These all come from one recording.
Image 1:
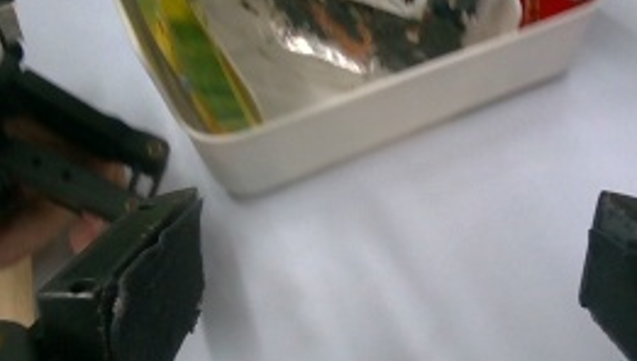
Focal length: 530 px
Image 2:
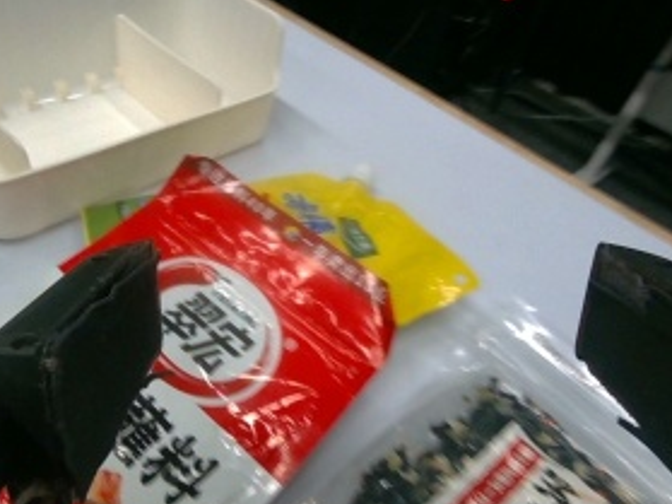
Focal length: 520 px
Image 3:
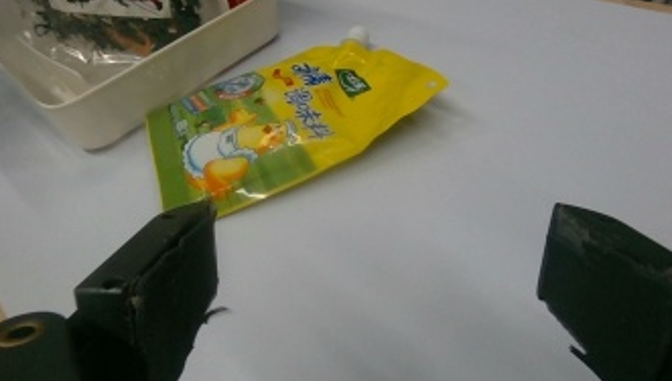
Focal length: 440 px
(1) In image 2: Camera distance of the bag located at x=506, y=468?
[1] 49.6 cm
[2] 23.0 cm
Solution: 2
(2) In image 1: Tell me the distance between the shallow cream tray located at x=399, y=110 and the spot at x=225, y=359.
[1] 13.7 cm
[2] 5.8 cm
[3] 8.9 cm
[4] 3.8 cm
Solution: 1
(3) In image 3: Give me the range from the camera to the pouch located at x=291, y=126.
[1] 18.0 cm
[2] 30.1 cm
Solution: 2
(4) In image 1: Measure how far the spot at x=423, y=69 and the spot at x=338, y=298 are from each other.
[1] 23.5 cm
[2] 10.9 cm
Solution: 2
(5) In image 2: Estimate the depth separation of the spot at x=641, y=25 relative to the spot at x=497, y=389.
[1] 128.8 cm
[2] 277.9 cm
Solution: 1
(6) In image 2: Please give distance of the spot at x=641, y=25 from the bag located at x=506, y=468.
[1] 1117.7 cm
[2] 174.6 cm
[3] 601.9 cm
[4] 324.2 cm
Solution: 2
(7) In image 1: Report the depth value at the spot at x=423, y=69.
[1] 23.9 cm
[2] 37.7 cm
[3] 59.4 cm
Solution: 1
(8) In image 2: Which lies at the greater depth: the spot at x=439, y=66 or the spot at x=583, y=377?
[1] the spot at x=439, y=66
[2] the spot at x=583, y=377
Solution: 1
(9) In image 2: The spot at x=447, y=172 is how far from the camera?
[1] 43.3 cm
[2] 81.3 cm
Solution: 1
